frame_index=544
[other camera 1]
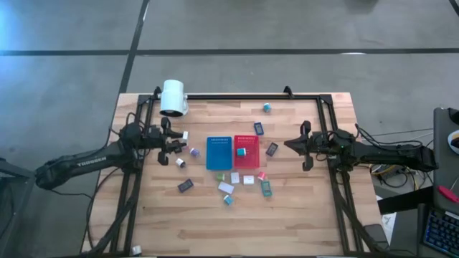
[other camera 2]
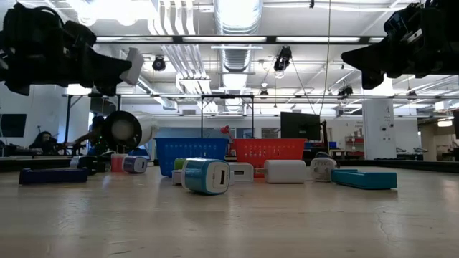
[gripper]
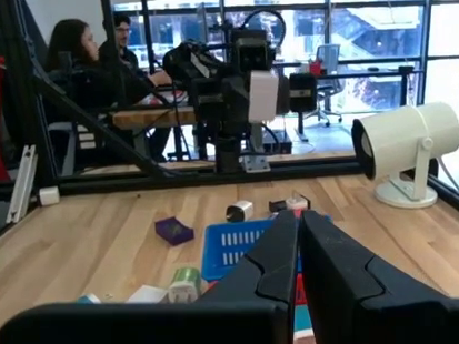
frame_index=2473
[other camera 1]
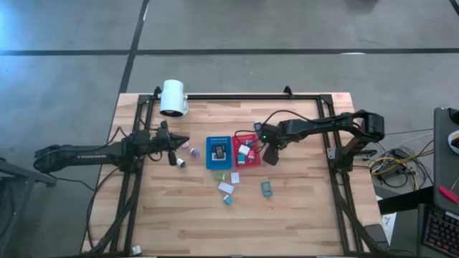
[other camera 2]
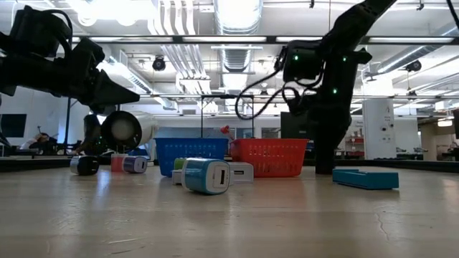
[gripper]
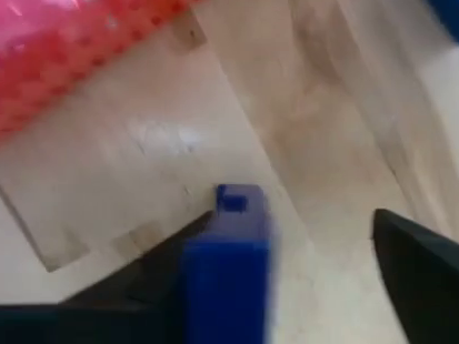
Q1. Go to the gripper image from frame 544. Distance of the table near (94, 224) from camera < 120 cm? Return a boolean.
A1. True

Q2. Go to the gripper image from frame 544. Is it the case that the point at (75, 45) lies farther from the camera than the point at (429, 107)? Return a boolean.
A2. True

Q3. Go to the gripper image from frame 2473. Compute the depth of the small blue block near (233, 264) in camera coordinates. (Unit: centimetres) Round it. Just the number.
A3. 6

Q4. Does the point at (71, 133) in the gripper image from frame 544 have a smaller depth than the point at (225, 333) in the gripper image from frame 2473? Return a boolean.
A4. False

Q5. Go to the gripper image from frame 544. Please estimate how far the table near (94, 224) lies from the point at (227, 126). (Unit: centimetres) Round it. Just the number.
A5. 28

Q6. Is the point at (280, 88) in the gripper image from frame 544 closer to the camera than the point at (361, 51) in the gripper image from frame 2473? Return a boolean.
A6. False

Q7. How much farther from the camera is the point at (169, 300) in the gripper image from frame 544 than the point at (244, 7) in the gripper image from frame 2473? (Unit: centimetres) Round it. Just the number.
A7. 28

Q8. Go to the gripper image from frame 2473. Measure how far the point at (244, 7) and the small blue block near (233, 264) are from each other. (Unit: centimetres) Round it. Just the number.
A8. 9

